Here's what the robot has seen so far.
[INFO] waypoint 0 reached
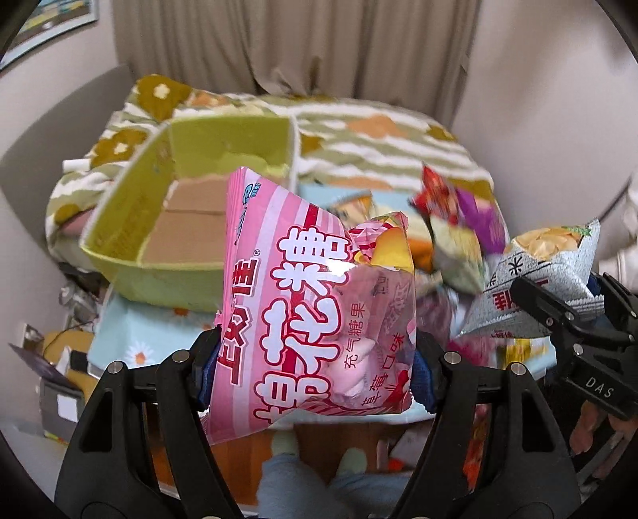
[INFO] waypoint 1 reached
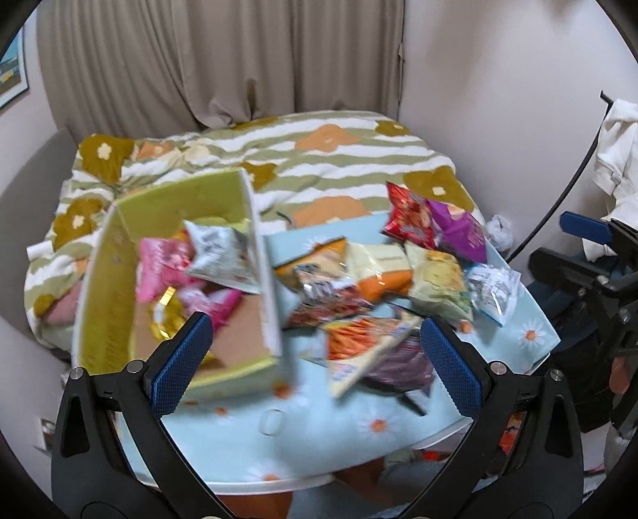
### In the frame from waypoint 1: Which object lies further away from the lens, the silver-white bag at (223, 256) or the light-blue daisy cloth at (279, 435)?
the silver-white bag

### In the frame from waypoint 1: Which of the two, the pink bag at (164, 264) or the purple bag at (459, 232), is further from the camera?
the purple bag

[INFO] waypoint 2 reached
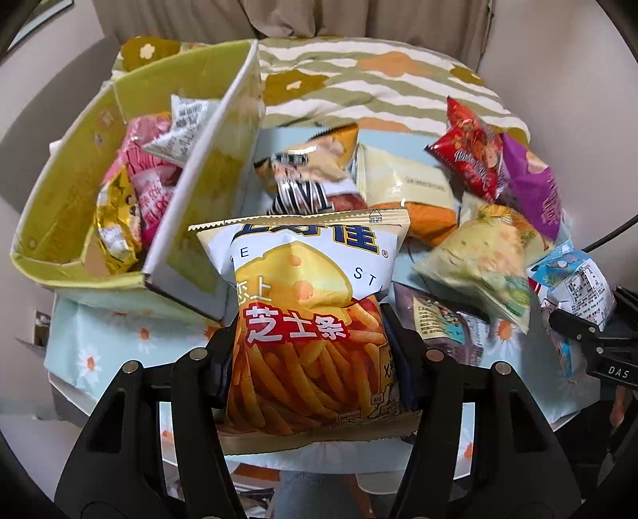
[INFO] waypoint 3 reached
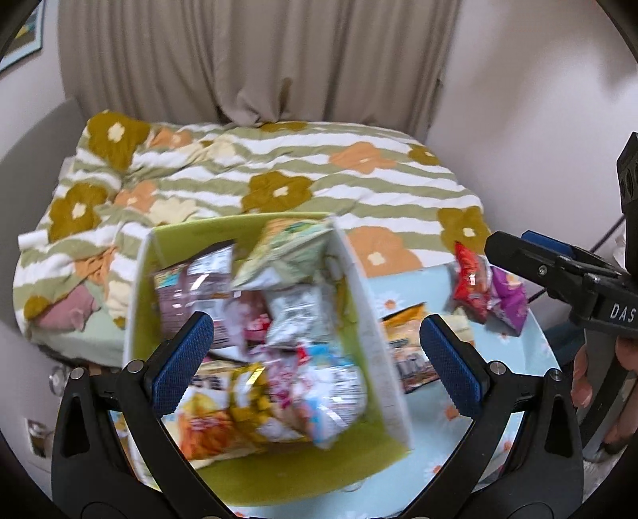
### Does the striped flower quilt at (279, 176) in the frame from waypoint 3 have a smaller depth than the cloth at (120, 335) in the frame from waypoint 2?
no

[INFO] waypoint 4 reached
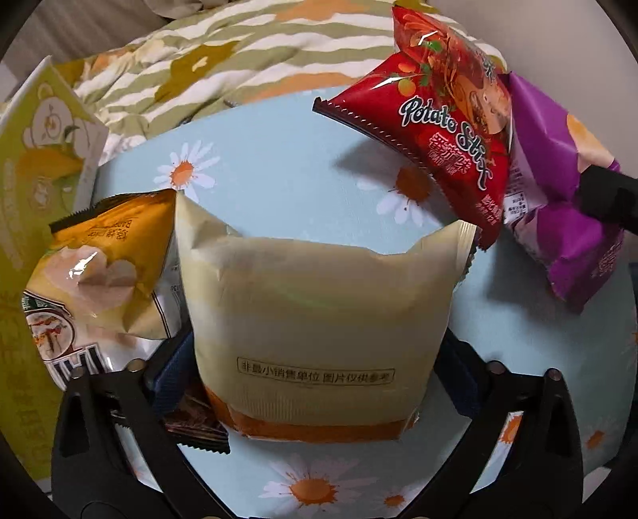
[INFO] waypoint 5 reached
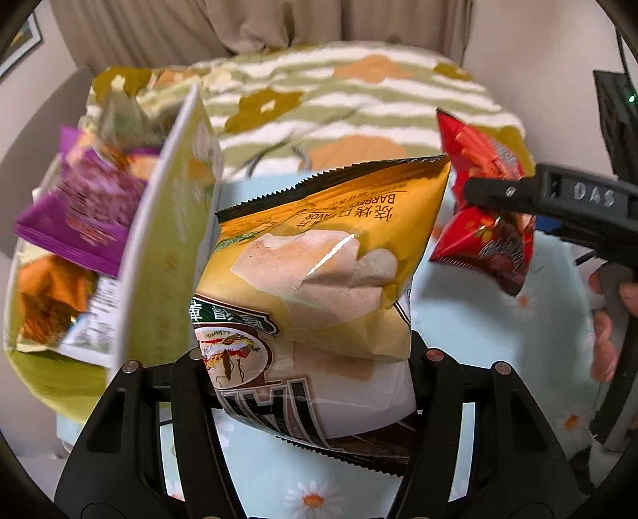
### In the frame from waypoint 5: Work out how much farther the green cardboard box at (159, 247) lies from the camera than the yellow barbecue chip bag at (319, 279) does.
approx. 8.0 centimetres

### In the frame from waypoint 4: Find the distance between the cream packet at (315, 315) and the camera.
approx. 6.5 centimetres

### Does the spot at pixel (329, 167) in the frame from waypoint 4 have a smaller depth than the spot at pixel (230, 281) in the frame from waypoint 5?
no

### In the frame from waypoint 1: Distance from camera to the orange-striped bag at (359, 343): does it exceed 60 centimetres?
no

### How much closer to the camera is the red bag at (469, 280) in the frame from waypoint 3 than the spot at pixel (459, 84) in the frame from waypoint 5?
26.3 centimetres

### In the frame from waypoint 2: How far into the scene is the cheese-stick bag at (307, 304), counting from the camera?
approx. 8.9 centimetres

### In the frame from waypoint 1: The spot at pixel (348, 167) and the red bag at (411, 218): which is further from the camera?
the spot at pixel (348, 167)

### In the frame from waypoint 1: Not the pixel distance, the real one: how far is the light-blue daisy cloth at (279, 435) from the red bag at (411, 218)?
approx. 39.5 centimetres

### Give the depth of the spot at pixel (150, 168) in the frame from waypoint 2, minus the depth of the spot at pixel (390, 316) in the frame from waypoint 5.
17.0 centimetres

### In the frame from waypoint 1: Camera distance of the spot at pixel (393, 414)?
approx. 25.8 centimetres

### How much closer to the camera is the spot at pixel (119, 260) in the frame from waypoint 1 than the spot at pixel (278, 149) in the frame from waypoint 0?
12.1 centimetres

